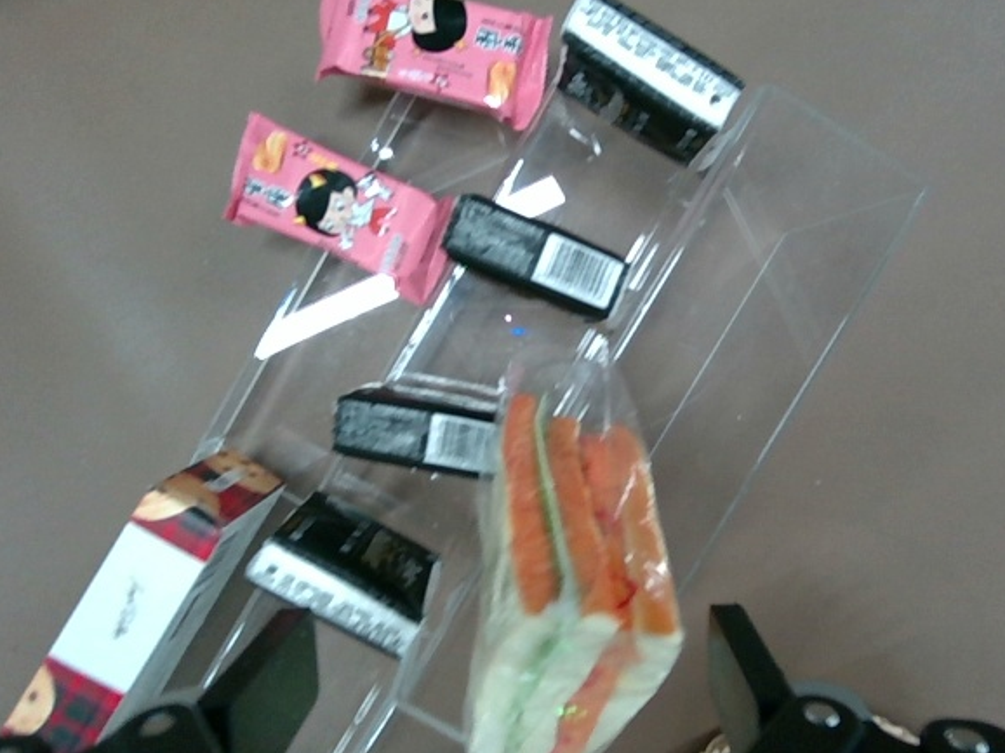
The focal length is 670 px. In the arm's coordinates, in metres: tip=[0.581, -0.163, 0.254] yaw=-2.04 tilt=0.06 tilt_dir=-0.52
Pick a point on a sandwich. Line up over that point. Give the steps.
Sandwich: at (578, 579)
Spot straight below the gripper: (521, 591)
Offset right in the picture ≈ 0.014 m
Offset up in the picture ≈ 0.001 m
Picture right, in the arm's axes = (cos(yaw), sin(yaw)) = (cos(-2.04), sin(-2.04)) = (-0.452, -0.892)
Picture up, in the arm's axes = (-sin(yaw), cos(yaw)) = (0.892, -0.452)
Move = offset right · picture right + offset up · picture up = 0.014 · (-0.452, -0.892) + 0.001 · (0.892, -0.452) = (-0.005, -0.013) m
Target = tip + move = (0.581, -0.163) + (-0.005, -0.013) = (0.576, -0.176) m
Distance to move = √((-0.005)² + (-0.013)²) = 0.014 m
Lined up before moving (within 0.02 m)? 0.014 < 0.02, so yes
